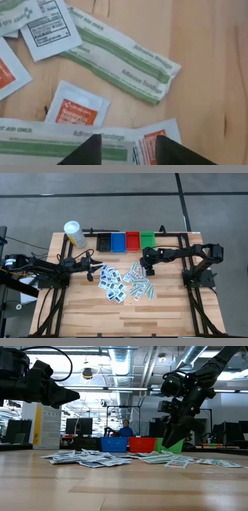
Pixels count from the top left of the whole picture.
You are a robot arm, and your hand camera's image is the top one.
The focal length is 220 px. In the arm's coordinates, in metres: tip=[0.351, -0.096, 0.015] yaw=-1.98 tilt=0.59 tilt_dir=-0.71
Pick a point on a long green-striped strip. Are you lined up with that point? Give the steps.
Long green-striped strip: pixel (46, 152)
Where the gripper would land: (116, 144)
Gap right in the picture ≈ -0.041 m
Gap up in the picture ≈ -0.006 m
Picture right, in the arm's axes = (cos(yaw), sin(yaw)) = (cos(-1.98), sin(-1.98)) = (-0.398, -0.917)
Picture up, in the arm's axes = (-sin(yaw), cos(yaw)) = (0.917, -0.398)
Move = gap right * picture right + gap up * picture up = -0.041 * (-0.398, -0.917) + (-0.006) * (0.917, -0.398) = (0.011, 0.040) m
New position = tip + move = (0.351, -0.096) + (0.011, 0.040) = (0.362, -0.056) m
Distance to move = sqrt(0.011^2 + 0.040^2) = 0.041 m
Lined up (within 0.02 m)? 0.041 >= 0.02, so no
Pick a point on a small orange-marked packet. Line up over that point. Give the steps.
Small orange-marked packet: pixel (77, 108)
Where the gripper would land: (116, 144)
Gap right in the picture ≈ -0.024 m
Gap up in the picture ≈ 0.021 m
Picture right, in the arm's axes = (cos(yaw), sin(yaw)) = (cos(-1.98), sin(-1.98)) = (-0.398, -0.917)
Picture up, in the arm's axes = (-sin(yaw), cos(yaw)) = (0.917, -0.398)
Move = gap right * picture right + gap up * picture up = -0.024 * (-0.398, -0.917) + 0.021 * (0.917, -0.398) = (0.029, 0.014) m
New position = tip + move = (0.351, -0.096) + (0.029, 0.014) = (0.380, -0.082) m
Distance to move = sqrt(0.029^2 + 0.014^2) = 0.032 m
Lined up already (within 0.02 m)? 0.032 >= 0.02, so no
